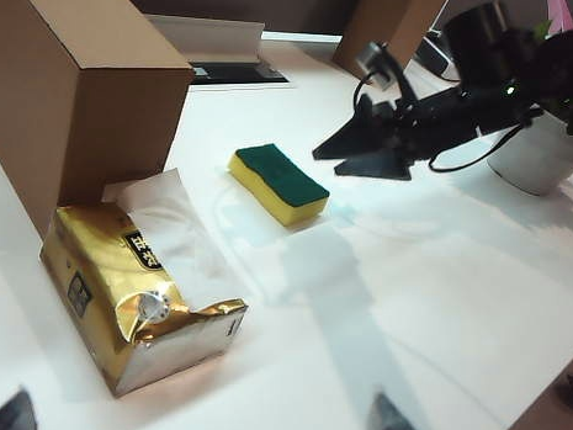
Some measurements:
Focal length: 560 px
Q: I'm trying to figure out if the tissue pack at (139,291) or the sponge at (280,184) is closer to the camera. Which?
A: tissue pack
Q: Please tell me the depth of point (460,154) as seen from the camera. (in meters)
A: 0.972
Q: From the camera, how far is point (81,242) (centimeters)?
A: 39.7
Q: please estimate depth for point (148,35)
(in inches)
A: 16.6
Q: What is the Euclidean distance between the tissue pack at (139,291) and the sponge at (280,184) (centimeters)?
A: 27.2
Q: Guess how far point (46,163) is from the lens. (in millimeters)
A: 420
